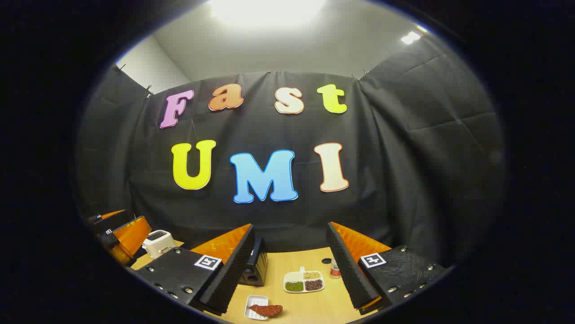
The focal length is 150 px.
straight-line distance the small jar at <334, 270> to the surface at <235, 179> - 0.667 meters
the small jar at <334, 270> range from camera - 0.380 meters
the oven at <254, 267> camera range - 0.349 meters
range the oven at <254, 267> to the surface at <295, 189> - 0.475 meters
